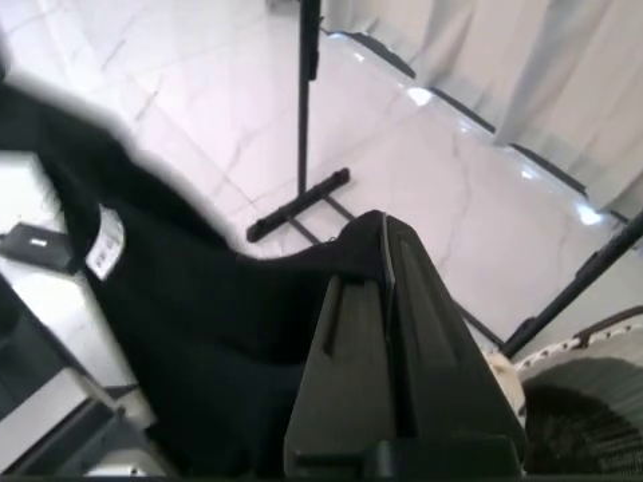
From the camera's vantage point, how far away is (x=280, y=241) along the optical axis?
1.277 meters

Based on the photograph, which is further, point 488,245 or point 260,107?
point 260,107

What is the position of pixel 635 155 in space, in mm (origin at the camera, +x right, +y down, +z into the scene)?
(937, -254, 1247)

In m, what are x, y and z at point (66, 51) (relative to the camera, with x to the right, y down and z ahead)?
(-1.008, -0.750, 1.744)

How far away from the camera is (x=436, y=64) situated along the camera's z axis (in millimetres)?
1634

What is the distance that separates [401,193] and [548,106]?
58.0cm

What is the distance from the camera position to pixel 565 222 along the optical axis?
4.549ft

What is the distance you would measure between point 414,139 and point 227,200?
2.330ft

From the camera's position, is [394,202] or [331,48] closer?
[394,202]

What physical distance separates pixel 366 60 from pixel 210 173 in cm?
88.4

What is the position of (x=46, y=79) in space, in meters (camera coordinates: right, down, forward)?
(-1.014, -0.596, 1.630)

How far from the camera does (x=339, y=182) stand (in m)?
1.398

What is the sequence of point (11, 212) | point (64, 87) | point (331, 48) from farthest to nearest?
point (331, 48)
point (64, 87)
point (11, 212)

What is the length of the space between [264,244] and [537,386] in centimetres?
78.2

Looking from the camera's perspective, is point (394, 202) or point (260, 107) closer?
point (394, 202)

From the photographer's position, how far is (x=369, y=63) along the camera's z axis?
1.833 meters

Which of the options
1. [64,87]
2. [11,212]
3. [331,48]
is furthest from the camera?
[331,48]

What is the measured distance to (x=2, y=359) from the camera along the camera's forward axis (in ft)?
1.784

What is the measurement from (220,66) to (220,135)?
41.4 cm

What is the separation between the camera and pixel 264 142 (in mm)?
1517

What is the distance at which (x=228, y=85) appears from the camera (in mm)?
1695

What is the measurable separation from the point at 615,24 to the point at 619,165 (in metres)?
0.409

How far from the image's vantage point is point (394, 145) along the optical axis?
5.109 feet
